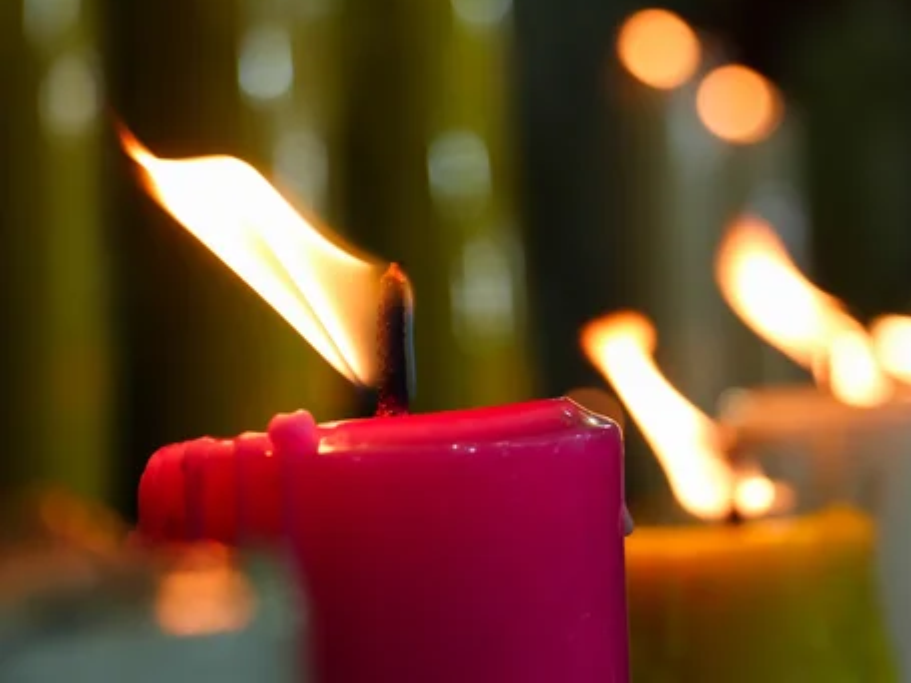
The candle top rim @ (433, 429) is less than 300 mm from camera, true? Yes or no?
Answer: Yes.
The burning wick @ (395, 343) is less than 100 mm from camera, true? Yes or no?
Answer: No.
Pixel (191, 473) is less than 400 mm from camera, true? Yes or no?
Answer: Yes.
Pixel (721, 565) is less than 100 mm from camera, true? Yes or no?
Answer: No.
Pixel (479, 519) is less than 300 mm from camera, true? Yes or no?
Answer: Yes.
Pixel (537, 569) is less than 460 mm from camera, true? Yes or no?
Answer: Yes.
